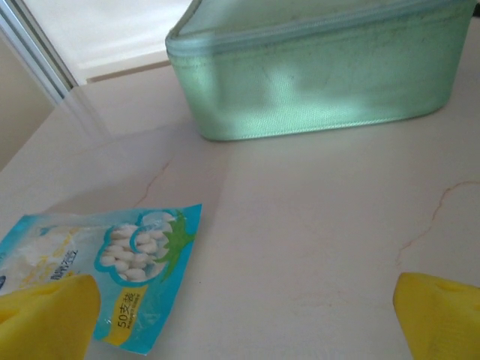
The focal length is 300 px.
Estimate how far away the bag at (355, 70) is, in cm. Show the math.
Physical size ≈ 20.7 cm
Edges: (175, 70), (456, 70)
Apparent size = 456 − 175 = 281 px
Distance from the camera = focal length × physical size / apparent size = 300 × 20.7 / 281 = 22.1 cm
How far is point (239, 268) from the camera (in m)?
0.174
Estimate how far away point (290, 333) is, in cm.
14.3
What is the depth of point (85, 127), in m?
0.350
